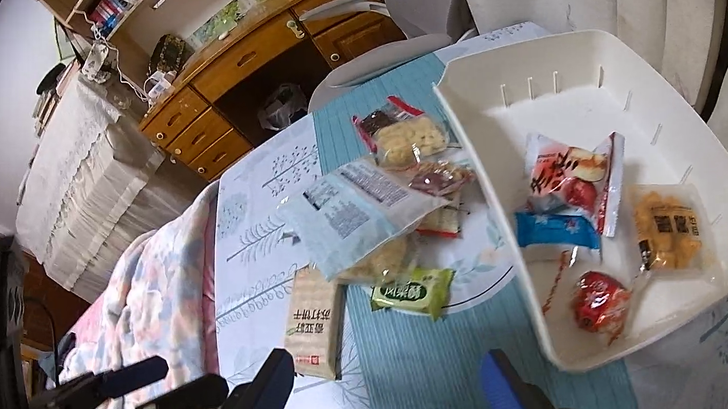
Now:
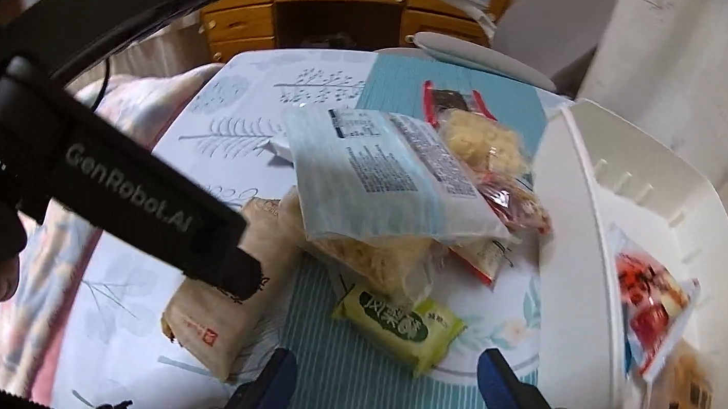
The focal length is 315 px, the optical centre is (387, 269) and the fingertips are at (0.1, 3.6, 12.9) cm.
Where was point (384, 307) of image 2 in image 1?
[396, 288]
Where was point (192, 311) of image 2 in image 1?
[298, 352]
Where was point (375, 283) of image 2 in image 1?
[382, 279]
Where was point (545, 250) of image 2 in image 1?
[483, 189]
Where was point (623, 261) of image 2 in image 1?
[541, 162]
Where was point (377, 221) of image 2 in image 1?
[354, 252]
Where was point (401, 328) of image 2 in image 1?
[410, 295]
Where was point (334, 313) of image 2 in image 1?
[373, 307]
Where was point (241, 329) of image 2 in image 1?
[329, 345]
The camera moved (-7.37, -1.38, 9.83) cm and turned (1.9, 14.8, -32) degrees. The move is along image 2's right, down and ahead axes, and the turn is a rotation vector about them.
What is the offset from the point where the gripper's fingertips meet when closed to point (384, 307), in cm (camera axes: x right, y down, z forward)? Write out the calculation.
In image 1: (396, 288)
Lens distortion: small
Corrected for the turn = (396, 288) rotated by (-1.9, -14.8, 32) degrees = (303, 278)
Disparity in x = 303 − 384 = -81 px
Pixels from centre = 303 − 387 = -84 px
Depth = (focal length × move right − pixels from centre × move ahead) / disparity = (315 × (-7.37) − (-84) × 9.83) / (-81) = (-2321.55 − (-825.72)) / (-81) = -1495.83 / (-81) = 18.5 cm
Right of the camera = (x − centre x) × depth / focal length = (384 − 387) × 18.5 / 315 = -0.2 cm
Down from the camera = (y − centre y) × depth / focal length = (307 − 269) × 18.5 / 315 = 2.2 cm
Offset = (right, down, depth) − fingertips = (-0.2, 2.2, 18.5) − (0.1, 3.6, 12.9) = (-0.3, -1.4, 5.6) cm
Between the fingers? no
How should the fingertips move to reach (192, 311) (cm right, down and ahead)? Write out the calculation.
In image 1: (298, 352)
Lens distortion: too large to triangulate
Depth by eye ≈ 16.9 cm
Right of the camera ≈ -12.2 cm
Down from the camera ≈ 2.6 cm
Offset = (right, down, depth) − fingertips = (-12.2, 2.6, 16.9) − (0.1, 3.6, 12.9) = (-12.3, -1.0, 4.0) cm
Between the fingers? no
